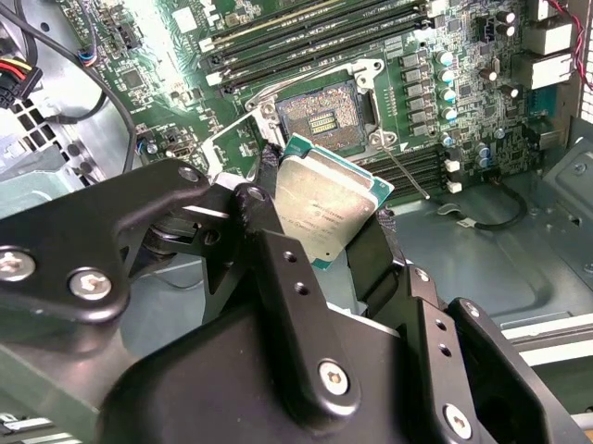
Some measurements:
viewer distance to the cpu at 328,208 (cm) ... 14.5
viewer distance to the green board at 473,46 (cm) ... 24.9
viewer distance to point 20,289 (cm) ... 5.7
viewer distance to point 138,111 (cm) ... 27.5
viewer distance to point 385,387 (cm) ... 7.6
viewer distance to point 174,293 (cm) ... 31.9
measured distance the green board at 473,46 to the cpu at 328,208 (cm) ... 19.0
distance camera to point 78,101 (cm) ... 28.0
